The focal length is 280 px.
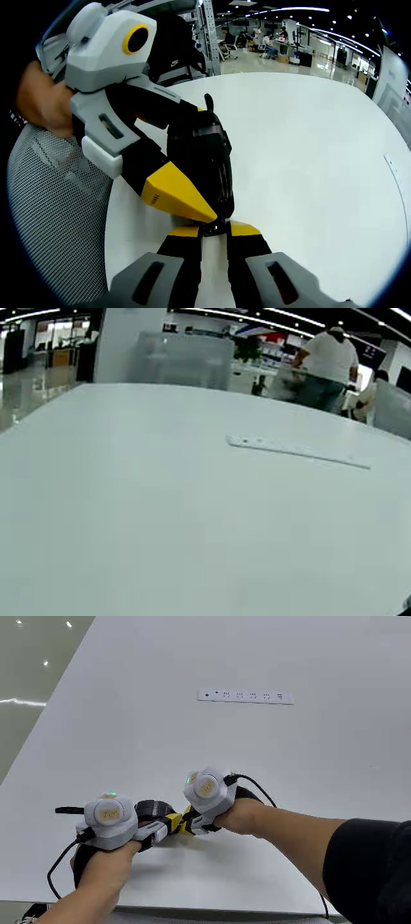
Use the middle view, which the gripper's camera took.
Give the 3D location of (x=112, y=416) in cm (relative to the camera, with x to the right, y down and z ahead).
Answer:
(-18.9, -9.9, 55.3)

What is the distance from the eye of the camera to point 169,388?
90.4 cm

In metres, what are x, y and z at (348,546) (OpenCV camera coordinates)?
(0.143, 0.082, 0.251)

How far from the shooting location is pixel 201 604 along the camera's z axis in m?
0.174

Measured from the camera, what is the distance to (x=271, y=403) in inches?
35.37

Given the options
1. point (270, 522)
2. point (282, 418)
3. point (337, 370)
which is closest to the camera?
point (270, 522)

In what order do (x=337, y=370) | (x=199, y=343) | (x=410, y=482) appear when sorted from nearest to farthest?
(x=410, y=482)
(x=199, y=343)
(x=337, y=370)

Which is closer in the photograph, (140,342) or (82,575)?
(82,575)

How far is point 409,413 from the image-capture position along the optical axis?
1.494 meters

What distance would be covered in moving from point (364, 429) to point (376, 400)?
72.8 centimetres

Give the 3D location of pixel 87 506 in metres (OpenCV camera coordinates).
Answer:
(-0.119, 0.036, 0.267)

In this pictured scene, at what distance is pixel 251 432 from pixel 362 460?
0.238 meters

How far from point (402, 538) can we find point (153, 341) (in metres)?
1.373

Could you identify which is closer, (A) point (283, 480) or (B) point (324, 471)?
(A) point (283, 480)

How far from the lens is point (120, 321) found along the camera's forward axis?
4.232 meters

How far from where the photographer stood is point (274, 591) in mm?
190

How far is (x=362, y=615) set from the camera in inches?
6.64

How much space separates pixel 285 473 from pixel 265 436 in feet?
0.546

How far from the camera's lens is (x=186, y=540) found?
0.771 feet

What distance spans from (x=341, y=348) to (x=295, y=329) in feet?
14.028

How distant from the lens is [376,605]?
0.584 feet

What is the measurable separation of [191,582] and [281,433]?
448 millimetres

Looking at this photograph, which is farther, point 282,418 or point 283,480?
point 282,418
